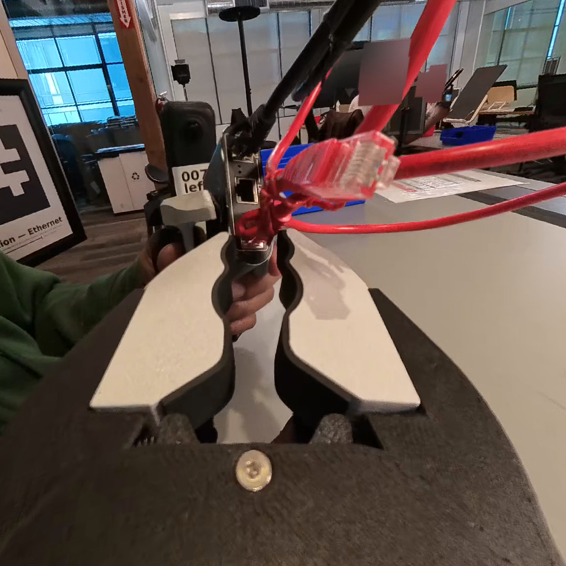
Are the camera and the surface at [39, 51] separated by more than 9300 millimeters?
Nope.

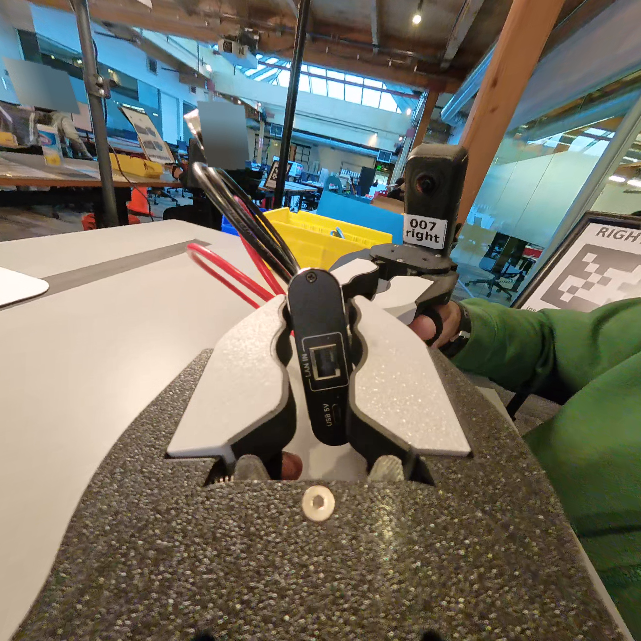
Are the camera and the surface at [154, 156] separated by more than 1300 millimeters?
Yep.

